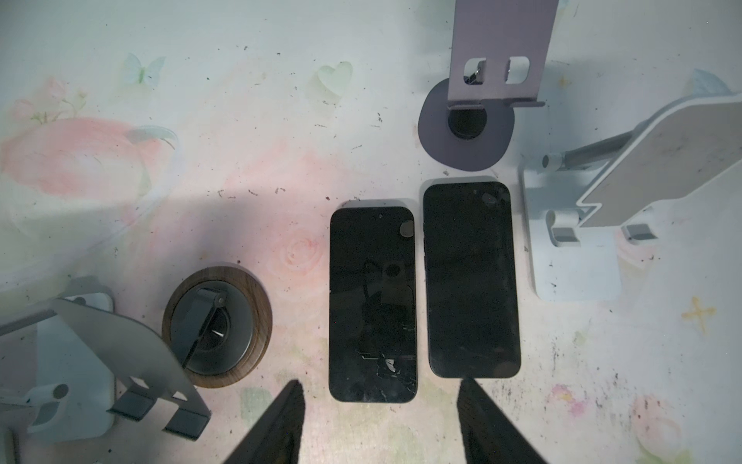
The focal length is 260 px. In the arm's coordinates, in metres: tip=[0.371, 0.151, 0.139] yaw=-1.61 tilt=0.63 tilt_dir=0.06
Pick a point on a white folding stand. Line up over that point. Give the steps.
White folding stand: pixel (591, 189)
Going straight down, the gripper lands at: (385, 332)
Error right in the image ~ 0.120 m
Error up in the image ~ 0.087 m
Image right, in the arm's axes = (cos(yaw), sin(yaw)) = (cos(-1.61), sin(-1.61)) = (-0.039, -0.999)
Image up, in the arm's axes = (-sin(yaw), cos(yaw)) = (0.999, -0.039)
Move = error right * image right + error up * image up = 0.120 * (-0.039, -0.999) + 0.087 * (0.999, -0.039) = (0.082, -0.123) m
Goal = tip + move = (0.371, 0.151) + (0.082, -0.123) = (0.453, 0.028) m
Distance to move = sqrt(0.082**2 + (-0.123)**2) = 0.148 m
Already lined up (within 0.02 m)? 0.148 >= 0.02, so no
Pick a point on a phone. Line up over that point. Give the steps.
Phone: pixel (467, 216)
Going straight down, the gripper lands at: (385, 332)
Error right in the image ~ 0.070 m
Error up in the image ~ 0.090 m
Image right, in the arm's axes = (cos(yaw), sin(yaw)) = (cos(-1.61), sin(-1.61)) = (-0.039, -0.999)
Image up, in the arm's axes = (-sin(yaw), cos(yaw)) = (0.999, -0.039)
Move = error right * image right + error up * image up = 0.070 * (-0.039, -0.999) + 0.090 * (0.999, -0.039) = (0.087, -0.073) m
Goal = tip + move = (0.371, 0.151) + (0.087, -0.073) = (0.458, 0.078) m
Distance to move = sqrt(0.087**2 + (-0.073)**2) = 0.114 m
Already lined up (within 0.02 m)? 0.114 >= 0.02, so no
